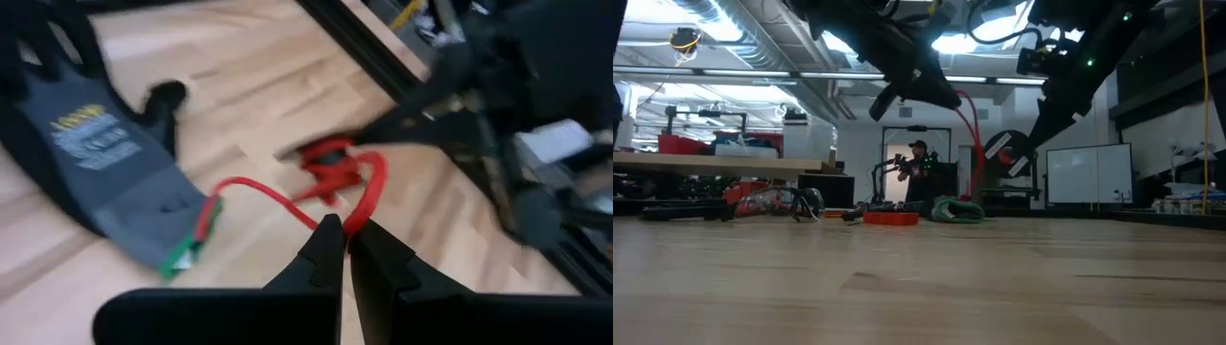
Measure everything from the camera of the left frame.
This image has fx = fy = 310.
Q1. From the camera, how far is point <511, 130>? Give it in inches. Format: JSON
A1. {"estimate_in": 7.0}

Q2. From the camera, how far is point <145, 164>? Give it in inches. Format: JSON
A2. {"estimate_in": 9.5}

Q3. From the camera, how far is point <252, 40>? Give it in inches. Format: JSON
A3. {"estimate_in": 16.1}

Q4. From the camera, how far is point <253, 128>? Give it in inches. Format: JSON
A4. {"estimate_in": 13.1}

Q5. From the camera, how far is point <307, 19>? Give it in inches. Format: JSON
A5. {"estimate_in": 19.7}

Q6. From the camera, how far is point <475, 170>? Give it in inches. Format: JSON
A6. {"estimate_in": 18.7}

